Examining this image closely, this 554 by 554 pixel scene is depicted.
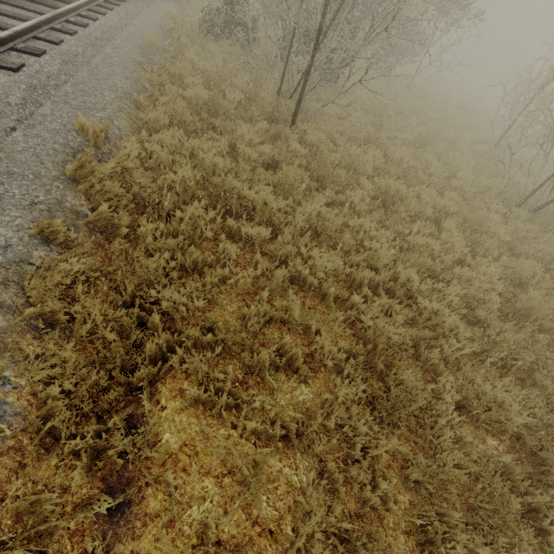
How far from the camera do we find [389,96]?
1389 cm

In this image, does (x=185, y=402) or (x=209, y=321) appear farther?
(x=209, y=321)

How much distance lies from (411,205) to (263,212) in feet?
11.5

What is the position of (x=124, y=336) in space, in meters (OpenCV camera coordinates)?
(-1.67, 0.65, 3.02)

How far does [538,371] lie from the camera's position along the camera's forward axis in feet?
13.0

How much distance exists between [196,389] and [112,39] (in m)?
10.0

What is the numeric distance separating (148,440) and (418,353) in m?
3.50

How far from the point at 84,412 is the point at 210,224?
9.39 feet

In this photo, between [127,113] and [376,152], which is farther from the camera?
[376,152]

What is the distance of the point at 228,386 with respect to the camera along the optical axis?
8.73ft

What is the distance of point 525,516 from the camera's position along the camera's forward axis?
2.96m

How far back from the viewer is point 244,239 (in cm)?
444

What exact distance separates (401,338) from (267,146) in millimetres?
4990

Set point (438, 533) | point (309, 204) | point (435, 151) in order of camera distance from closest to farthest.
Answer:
point (438, 533)
point (309, 204)
point (435, 151)

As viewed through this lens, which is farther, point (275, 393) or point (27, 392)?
point (275, 393)

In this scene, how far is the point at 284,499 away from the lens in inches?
98.0

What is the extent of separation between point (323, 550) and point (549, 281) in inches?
246

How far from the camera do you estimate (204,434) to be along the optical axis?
8.67 ft

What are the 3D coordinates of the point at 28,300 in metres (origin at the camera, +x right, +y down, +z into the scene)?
(-2.33, 0.22, 2.60)

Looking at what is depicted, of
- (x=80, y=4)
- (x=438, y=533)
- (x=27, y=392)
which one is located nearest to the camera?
(x=27, y=392)

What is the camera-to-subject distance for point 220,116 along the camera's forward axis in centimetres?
705

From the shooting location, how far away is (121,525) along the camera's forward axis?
2113mm

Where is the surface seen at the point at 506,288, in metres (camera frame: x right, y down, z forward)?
(4.70, 0.24, 5.66)
